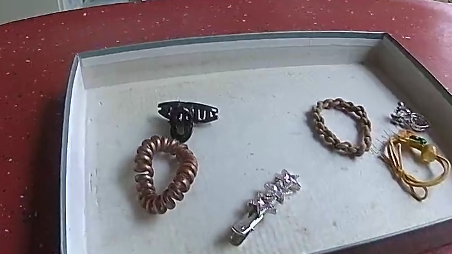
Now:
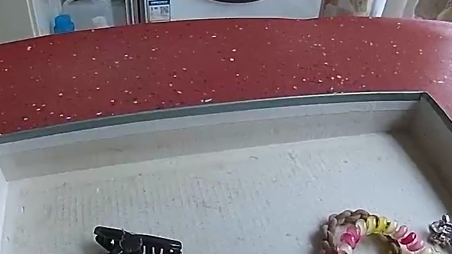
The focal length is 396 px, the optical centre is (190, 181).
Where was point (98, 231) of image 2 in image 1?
[161, 105]
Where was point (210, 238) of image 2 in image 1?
[236, 113]
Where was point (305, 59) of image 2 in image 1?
[299, 21]
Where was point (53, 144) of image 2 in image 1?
[124, 59]
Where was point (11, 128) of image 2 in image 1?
hidden
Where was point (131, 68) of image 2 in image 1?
[169, 25]
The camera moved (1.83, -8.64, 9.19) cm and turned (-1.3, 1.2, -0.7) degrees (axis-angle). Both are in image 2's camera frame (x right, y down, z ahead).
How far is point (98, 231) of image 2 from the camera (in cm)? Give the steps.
Same point in image 1: (161, 105)
Lens distortion: small
With the camera's turn undone = (161, 105) rotated by (1.3, -1.2, 0.7) degrees = (153, 95)
Shift in y = 95 - 231 = -136 px
Pixels from centre = 95 - 181 = -86 px
Depth = (focal length * move down - pixels from centre * move ahead) / shift = (396 * (-8.64) - (-86) * 9.19) / (-136) = (-3421.44 - (-790.34)) / (-136) = -2631.1 / (-136) = 19.3 cm
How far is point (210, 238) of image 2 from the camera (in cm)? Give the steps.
Same point in image 1: (236, 113)
Lens distortion: small
With the camera's turn undone = (236, 113) rotated by (1.3, -1.2, 0.7) degrees = (229, 104)
Shift in y = 104 - 238 = -134 px
Pixels from centre = 104 - 181 = -77 px
Depth = (focal length * move down - pixels from centre * move ahead) / shift = (396 * (-8.64) - (-77) * 9.19) / (-134) = (-3421.44 - (-707.63)) / (-134) = -2713.81 / (-134) = 20.3 cm
